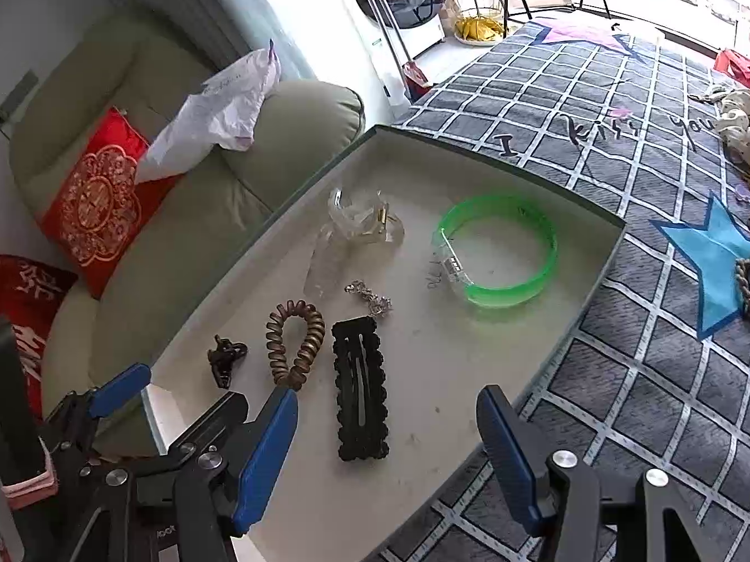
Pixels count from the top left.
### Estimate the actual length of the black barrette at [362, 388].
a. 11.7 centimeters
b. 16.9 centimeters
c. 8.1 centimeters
c.

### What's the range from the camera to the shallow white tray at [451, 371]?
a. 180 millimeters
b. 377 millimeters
a.

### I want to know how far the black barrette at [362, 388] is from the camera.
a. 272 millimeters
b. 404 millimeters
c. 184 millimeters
c.

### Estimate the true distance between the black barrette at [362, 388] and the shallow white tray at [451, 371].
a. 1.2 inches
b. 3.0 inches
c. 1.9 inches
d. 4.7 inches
c.

